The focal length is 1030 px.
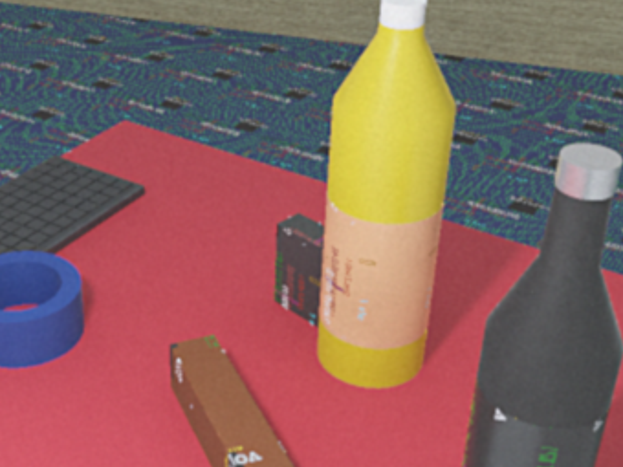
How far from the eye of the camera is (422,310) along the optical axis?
0.83 metres

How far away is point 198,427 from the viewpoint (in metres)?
0.78

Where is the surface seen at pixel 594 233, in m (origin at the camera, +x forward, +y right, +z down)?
(0.563, 0.146, 0.000)

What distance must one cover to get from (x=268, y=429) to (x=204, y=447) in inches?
2.53

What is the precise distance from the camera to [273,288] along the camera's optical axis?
3.177 ft

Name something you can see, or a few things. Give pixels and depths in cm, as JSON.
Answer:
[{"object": "bottle", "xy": [385, 204], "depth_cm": 76.5}, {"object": "box", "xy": [244, 455], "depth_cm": 71.3}]

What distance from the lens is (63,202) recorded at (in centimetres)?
105.3

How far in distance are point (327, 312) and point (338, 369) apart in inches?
1.97

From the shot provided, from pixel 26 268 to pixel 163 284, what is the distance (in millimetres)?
132

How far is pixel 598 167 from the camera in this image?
0.55 metres

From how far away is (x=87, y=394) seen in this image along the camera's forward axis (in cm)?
82.4

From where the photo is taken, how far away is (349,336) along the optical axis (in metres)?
0.83

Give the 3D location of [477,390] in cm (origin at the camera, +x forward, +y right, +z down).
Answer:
(63.2, 9.7, 9.3)

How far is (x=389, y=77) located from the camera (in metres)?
0.73
